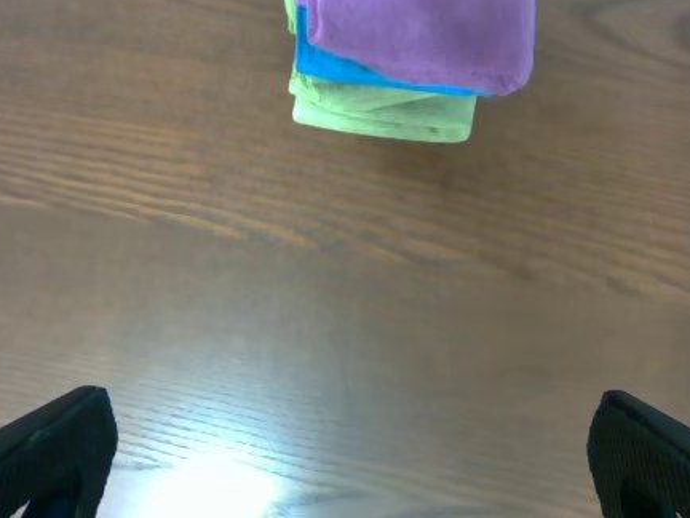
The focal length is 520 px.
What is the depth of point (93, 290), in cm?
41.1
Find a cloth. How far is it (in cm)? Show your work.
Location: (424, 5)
Opposite edges: (313, 18), (534, 18)
Size in pixels = 534 - 313 = 221 px
Physical size: about 14.0 cm
Depth = focal length * physical size / size in pixels = 520 * 14.0 / 221 = 32.9 cm
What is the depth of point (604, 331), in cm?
42.5
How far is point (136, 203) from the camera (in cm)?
42.2
